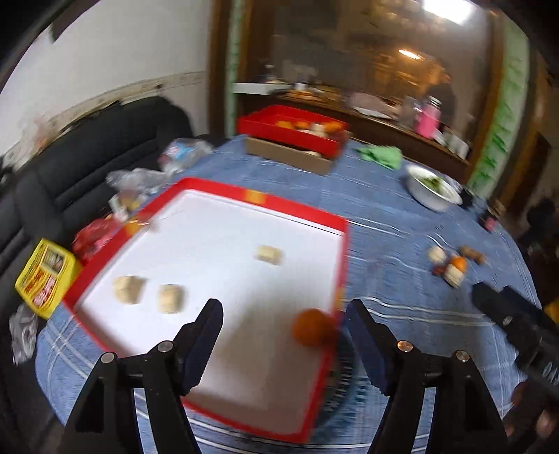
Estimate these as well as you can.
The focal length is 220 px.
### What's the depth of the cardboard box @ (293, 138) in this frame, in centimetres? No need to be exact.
42 centimetres or so.

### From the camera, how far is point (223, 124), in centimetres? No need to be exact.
127 centimetres, roughly.

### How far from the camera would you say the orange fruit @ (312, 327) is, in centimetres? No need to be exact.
Approximately 17 centimetres.

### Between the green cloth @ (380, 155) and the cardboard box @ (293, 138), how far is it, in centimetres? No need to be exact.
My estimate is 28 centimetres.

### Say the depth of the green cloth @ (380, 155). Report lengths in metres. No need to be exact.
That's 0.52 metres.

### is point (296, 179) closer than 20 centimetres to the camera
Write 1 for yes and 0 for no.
0

